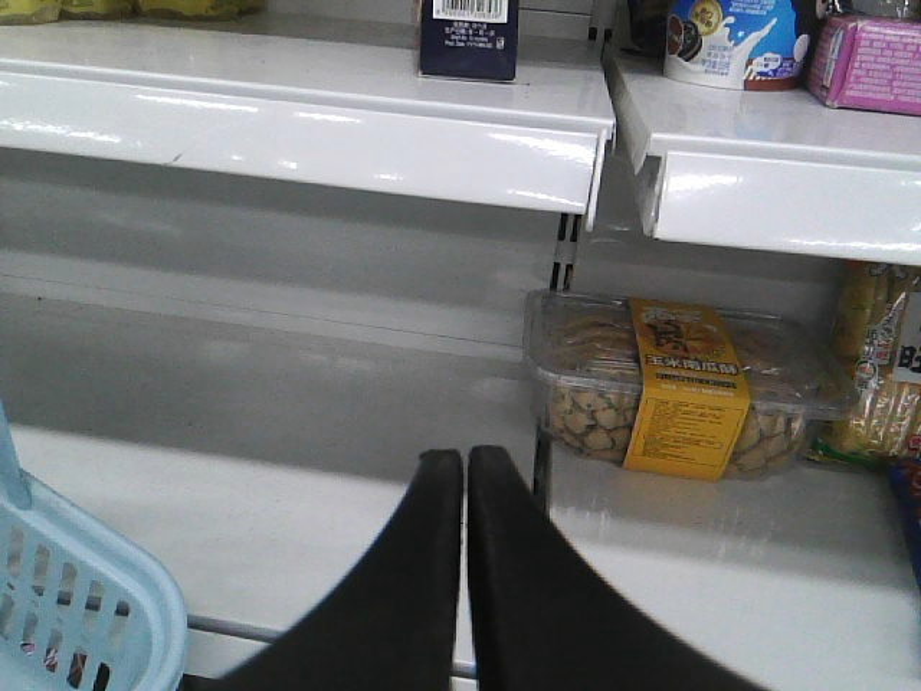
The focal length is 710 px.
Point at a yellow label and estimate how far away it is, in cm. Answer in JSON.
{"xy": [677, 380], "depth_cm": 50.3}
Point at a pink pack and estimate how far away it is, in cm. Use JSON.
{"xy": [871, 59], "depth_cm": 30.0}
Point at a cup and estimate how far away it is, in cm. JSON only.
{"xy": [727, 35], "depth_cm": 33.8}
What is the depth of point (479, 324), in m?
0.680
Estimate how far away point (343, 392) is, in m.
0.628
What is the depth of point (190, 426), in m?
0.570
